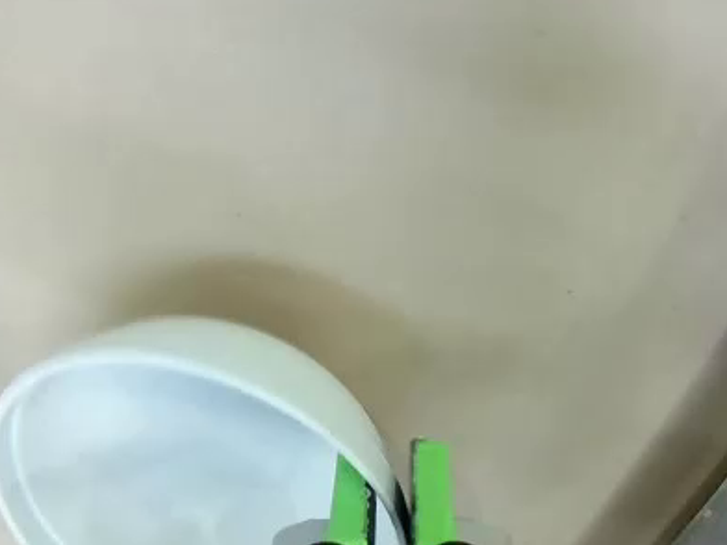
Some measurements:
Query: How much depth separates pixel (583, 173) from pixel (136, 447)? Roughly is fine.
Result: Something like 23mm.
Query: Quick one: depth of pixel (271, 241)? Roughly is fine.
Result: Somewhere near 169mm.
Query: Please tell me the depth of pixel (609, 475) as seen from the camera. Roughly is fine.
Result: I'd estimate 188mm.
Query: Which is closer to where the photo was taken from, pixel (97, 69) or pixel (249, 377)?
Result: I'd say pixel (249, 377).
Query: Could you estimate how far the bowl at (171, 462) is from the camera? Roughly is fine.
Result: About 176mm from the camera.
